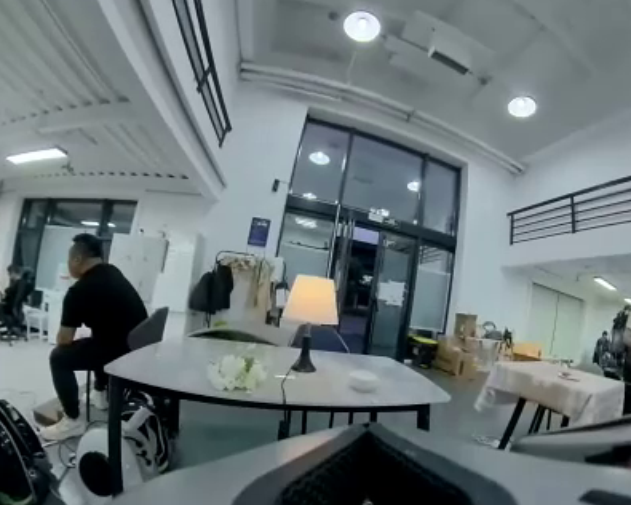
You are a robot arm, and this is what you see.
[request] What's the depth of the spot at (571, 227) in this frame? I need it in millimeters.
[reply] The depth is 3018 mm.
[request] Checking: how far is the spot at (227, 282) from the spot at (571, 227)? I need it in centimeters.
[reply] I'd say 594.8 cm.
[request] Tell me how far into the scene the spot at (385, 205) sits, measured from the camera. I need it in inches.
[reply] Roughly 181.0 in from the viewpoint.
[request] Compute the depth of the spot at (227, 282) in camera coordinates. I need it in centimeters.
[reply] The camera is 356.0 cm from the spot at (227, 282).
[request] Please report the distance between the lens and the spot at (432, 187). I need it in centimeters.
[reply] Its depth is about 487.1 cm.
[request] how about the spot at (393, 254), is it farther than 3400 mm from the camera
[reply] yes
